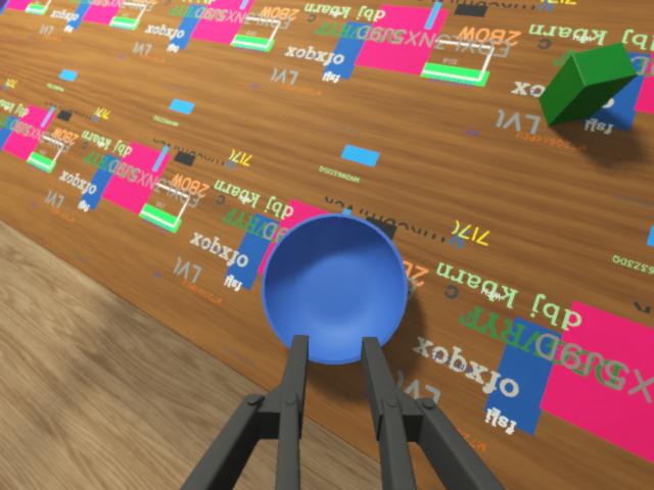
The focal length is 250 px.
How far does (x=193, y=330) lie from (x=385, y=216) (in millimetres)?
234

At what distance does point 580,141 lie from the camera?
22.0 centimetres

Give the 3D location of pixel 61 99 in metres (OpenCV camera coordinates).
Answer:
(-0.433, -0.238, 0.406)

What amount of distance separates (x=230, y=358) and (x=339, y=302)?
4.95 inches

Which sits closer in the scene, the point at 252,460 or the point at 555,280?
the point at 555,280

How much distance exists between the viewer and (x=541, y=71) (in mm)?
240

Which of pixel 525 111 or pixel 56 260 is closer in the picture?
pixel 525 111

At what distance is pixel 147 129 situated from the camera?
0.346 meters

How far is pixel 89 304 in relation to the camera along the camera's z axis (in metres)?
1.243

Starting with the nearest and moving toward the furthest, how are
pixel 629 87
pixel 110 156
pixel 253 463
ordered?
pixel 629 87, pixel 110 156, pixel 253 463

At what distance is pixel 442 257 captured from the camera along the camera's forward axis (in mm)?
225

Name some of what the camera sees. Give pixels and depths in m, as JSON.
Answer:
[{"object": "bowl", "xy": [334, 286], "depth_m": 0.238}, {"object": "block", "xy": [587, 84], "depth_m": 0.185}]

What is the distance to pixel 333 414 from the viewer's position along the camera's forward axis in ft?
0.716

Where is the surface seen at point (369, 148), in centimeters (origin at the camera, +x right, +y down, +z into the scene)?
(4.5, -10.3, 26.4)

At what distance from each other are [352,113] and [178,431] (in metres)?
1.319

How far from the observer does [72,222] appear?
1.120 ft

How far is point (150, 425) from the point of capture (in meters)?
1.037

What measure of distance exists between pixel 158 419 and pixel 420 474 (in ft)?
4.151
